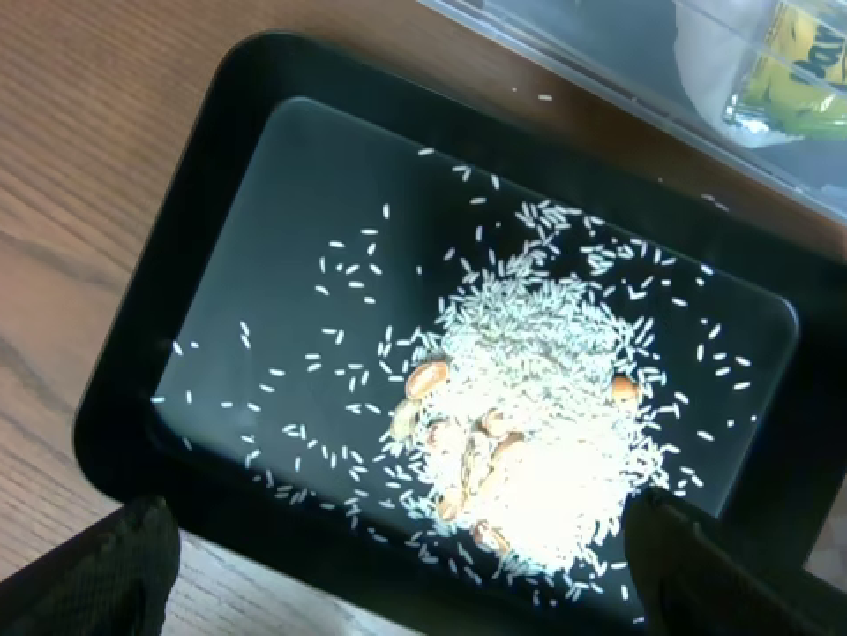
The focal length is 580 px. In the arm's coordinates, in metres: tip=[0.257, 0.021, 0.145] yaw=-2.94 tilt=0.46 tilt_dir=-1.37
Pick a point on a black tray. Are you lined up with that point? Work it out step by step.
Black tray: pixel (313, 129)
Going straight down, the gripper lands at: (392, 399)
Gap right in the picture ≈ -0.035 m
Gap up in the picture ≈ 0.116 m
Picture right, in the arm's axes = (cos(yaw), sin(yaw)) = (cos(-2.94), sin(-2.94)) = (-0.980, -0.200)
Picture up, in the arm's axes = (-sin(yaw), cos(yaw)) = (0.200, -0.980)
Move = gap right × picture right + gap up × picture up = -0.035 × (-0.980, -0.200) + 0.116 × (0.200, -0.980) = (0.058, -0.107) m
New position = tip + move = (0.257, 0.021) + (0.058, -0.107) = (0.315, -0.086) m
Distance to move = √(0.058² + (-0.107)²) = 0.122 m
Lined up (within 0.02 m)? 0.122 ≥ 0.02, so no
